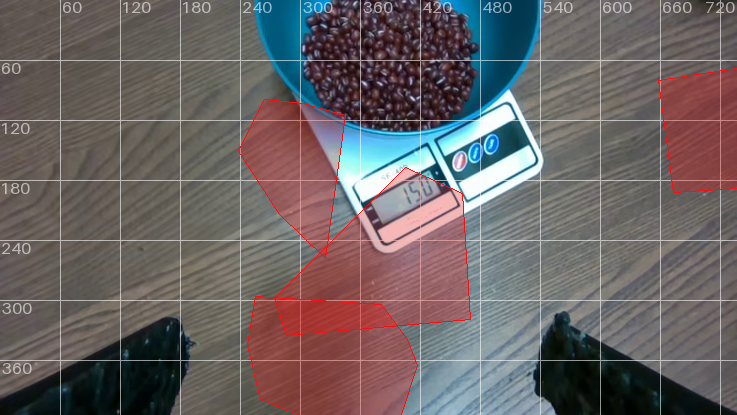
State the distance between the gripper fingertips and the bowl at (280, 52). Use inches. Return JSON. {"value_in": 7.8}
